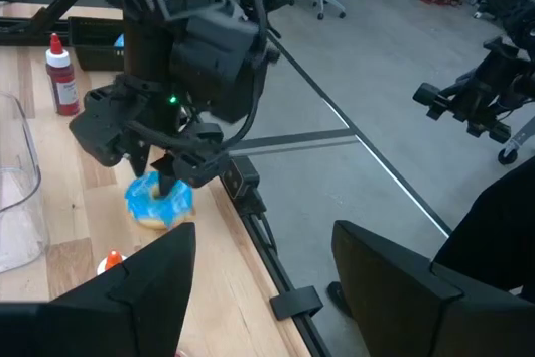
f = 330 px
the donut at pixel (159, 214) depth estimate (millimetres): 389
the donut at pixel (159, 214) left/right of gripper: left
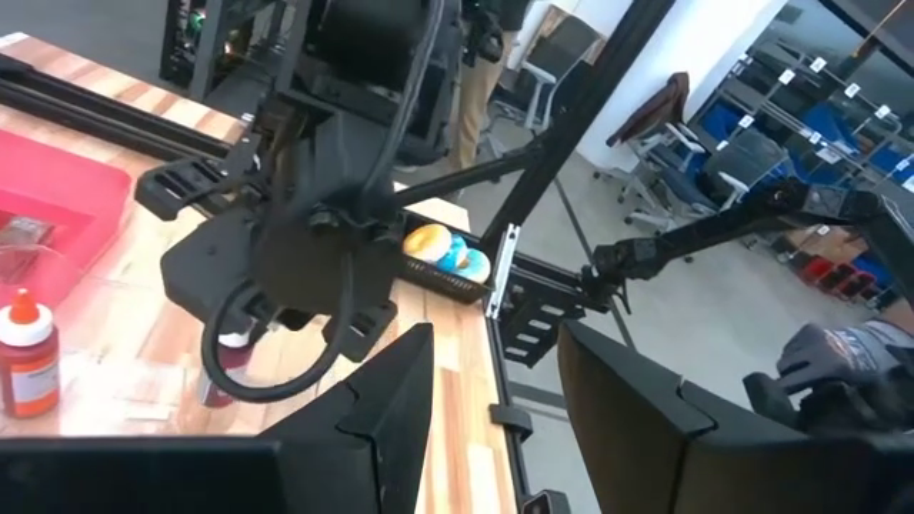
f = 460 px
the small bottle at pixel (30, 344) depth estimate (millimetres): 308
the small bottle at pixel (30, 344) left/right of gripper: left
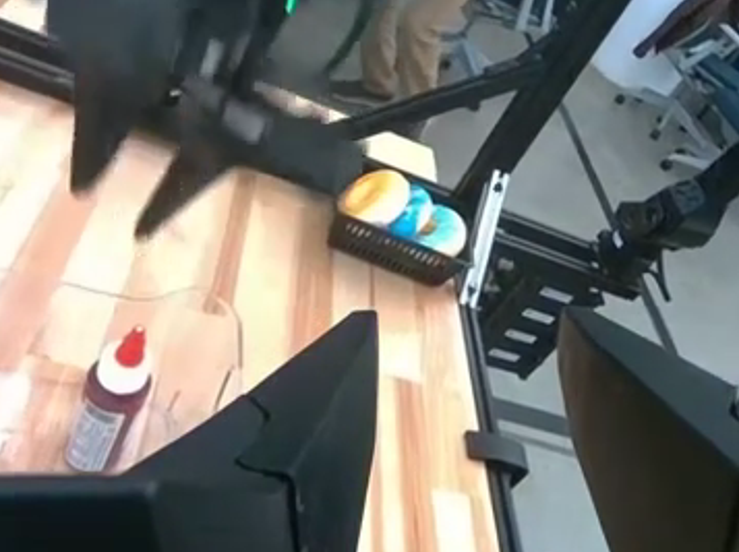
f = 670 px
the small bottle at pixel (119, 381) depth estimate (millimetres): 365
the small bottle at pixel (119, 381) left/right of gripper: left
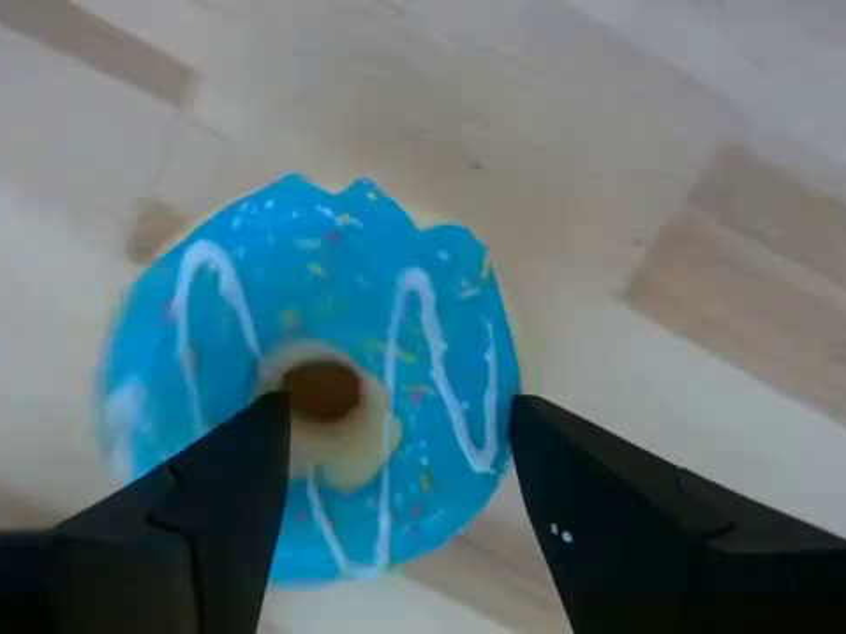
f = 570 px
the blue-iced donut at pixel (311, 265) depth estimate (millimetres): 103
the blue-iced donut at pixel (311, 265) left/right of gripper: left
